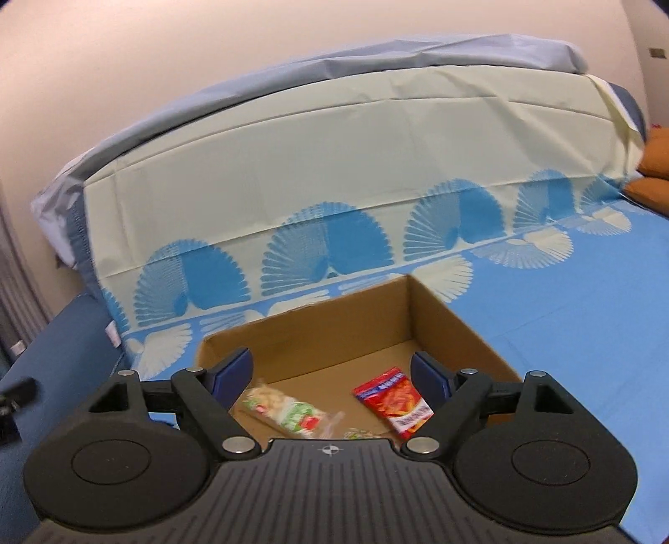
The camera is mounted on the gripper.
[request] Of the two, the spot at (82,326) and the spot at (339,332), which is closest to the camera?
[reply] The spot at (339,332), by the look of it.
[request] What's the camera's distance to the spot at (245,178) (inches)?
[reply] Somewhere near 22.9 inches.
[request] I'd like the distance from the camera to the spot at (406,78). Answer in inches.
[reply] Roughly 22.7 inches from the viewpoint.
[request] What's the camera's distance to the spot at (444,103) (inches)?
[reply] Around 23.3 inches.
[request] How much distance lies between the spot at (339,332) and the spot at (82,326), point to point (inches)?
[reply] It comes to 20.4 inches.
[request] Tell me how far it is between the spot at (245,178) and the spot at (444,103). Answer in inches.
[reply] That's roughly 18.4 inches.
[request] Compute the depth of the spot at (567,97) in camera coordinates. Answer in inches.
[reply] It's about 24.2 inches away.
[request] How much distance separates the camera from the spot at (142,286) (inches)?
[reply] Roughly 23.2 inches.
